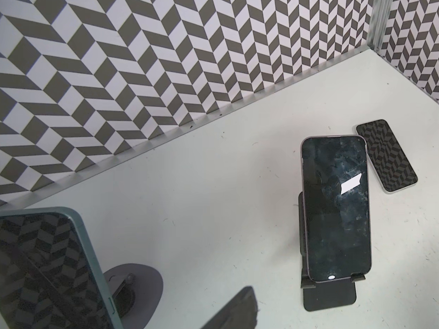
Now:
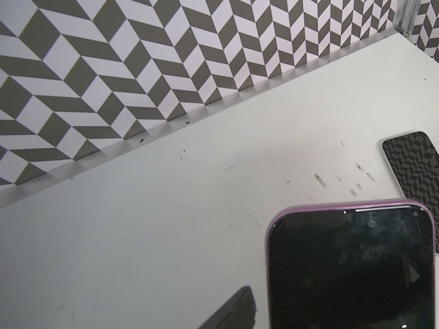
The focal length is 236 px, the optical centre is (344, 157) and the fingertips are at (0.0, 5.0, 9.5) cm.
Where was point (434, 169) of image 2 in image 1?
[390, 143]
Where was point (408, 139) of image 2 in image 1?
[374, 124]
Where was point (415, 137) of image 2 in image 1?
[379, 122]
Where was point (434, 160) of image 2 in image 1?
[390, 137]
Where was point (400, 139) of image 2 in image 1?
[368, 124]
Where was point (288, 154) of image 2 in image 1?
[293, 135]
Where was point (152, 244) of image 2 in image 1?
[211, 187]
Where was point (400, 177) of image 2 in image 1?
[368, 147]
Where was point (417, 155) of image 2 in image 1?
[379, 134]
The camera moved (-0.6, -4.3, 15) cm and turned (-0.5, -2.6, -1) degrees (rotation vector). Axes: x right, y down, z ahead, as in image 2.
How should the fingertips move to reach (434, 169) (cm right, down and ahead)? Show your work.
Match in image 1: (390, 143)
Lens distortion: small
Without the rotation = (390, 143) rotated by (0.5, 2.6, 1) degrees = (402, 142)
Disparity in x = 402 - 434 = -32 px
Pixels from centre = 402 - 344 = 58 px
Depth = (focal length × move right - pixels from centre × move ahead) / disparity = (236 × (-0.6) - 58 × 15) / (-32) = (-141.6 - 870) / (-32) = -1011.6 / (-32) = 31.6 cm
Right of the camera = (x - centre x) × depth / focal length = (434 - 344) × 31.6 / 236 = 12.1 cm
Down from the camera = (y - centre y) × depth / focal length = (169 - 157) × 31.6 / 236 = 1.6 cm
From the fingertips = (right, down, depth) - fingertips = (12.1, 1.6, 31.6) - (0.0, 5.0, 9.5) = (12.1, -3.4, 22.1) cm
Between the fingers? no
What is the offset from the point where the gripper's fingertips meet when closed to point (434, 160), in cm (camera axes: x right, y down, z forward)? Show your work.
Match in image 1: (390, 137)
Lens distortion: small
Without the rotation = (390, 137) rotated by (0.5, 2.6, 1) degrees = (402, 136)
Disparity in x = 402 - 434 = -32 px
Pixels from centre = 402 - 344 = 58 px
Depth = (focal length × move right - pixels from centre × move ahead) / disparity = (236 × (-0.6) - 58 × 15) / (-32) = (-141.6 - 870) / (-32) = -1011.6 / (-32) = 31.6 cm
Right of the camera ≈ 11.9 cm
Down from the camera ≈ 0.3 cm
From the fingertips = (right, down, depth) - fingertips = (11.9, 0.3, 31.6) - (0.0, 5.0, 9.5) = (11.9, -4.7, 22.1) cm
Between the fingers? no
